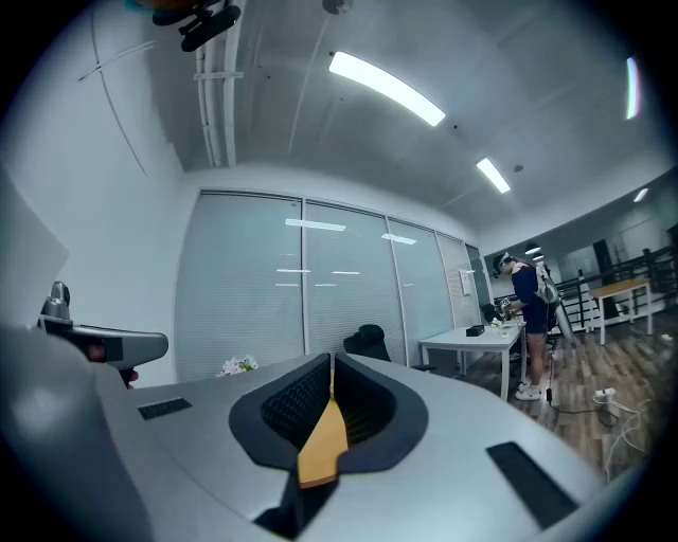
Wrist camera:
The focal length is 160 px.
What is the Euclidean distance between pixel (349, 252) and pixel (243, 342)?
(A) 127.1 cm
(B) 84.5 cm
(A) 127.1 cm
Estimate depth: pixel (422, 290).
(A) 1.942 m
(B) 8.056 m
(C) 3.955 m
(A) 1.942 m
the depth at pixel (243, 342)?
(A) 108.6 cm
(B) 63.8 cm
(A) 108.6 cm
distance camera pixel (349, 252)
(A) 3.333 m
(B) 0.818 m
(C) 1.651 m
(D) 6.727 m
(C) 1.651 m
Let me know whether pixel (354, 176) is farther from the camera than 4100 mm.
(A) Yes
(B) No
(B) No
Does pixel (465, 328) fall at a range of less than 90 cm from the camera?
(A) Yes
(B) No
(B) No
